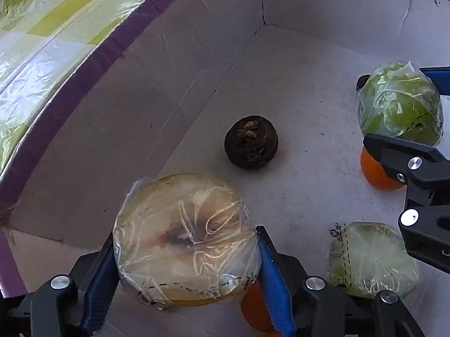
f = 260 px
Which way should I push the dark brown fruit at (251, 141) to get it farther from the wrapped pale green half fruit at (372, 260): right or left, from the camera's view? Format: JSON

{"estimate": "left"}

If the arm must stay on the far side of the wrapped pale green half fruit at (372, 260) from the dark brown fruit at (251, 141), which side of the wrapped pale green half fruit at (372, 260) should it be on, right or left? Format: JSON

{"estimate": "right"}

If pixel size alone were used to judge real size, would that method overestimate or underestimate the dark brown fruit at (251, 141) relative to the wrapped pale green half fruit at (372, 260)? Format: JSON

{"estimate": "underestimate"}

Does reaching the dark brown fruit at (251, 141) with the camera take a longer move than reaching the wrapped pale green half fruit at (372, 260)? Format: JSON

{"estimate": "yes"}

